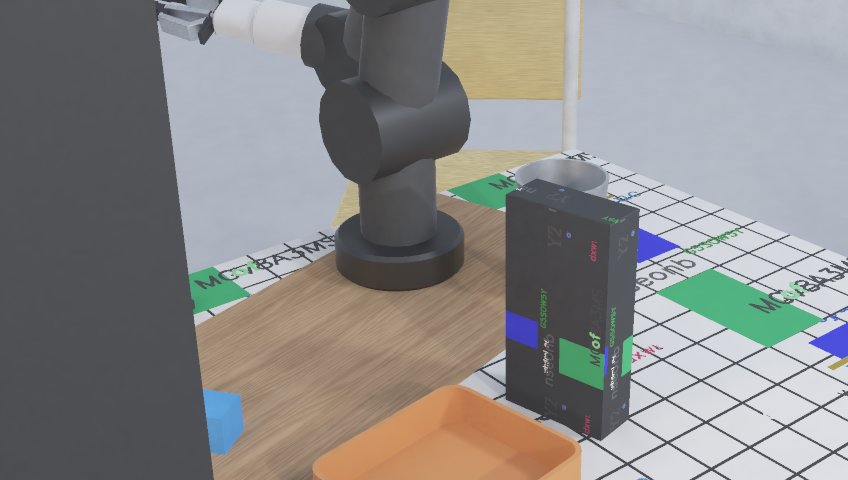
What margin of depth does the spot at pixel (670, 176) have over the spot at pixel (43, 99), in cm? Looks like 290.2cm.
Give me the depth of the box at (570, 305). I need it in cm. Roughly 87.3cm from the viewpoint.
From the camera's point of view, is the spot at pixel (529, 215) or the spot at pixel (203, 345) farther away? The spot at pixel (203, 345) is the farther one.
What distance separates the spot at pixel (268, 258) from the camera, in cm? I'd say 118.9cm.
